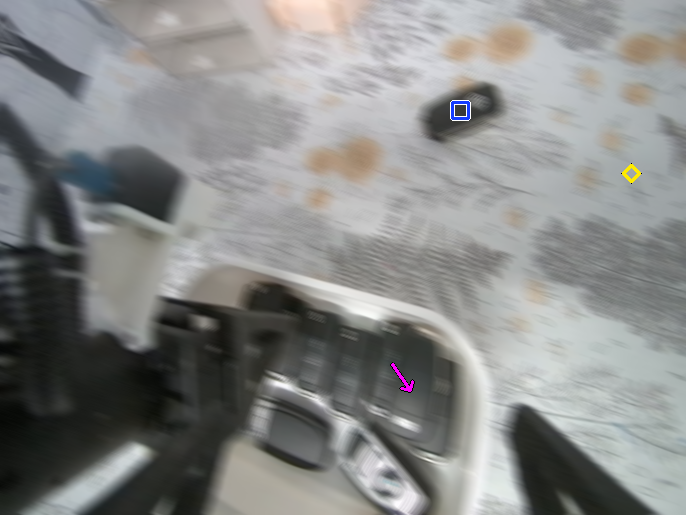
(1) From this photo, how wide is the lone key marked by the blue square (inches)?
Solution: The physical width of the lone key marked by the blue square comes out to 1.4 inches.
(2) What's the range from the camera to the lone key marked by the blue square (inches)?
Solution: The lone key marked by the blue square has a depth from the camera of 10.2 inches.
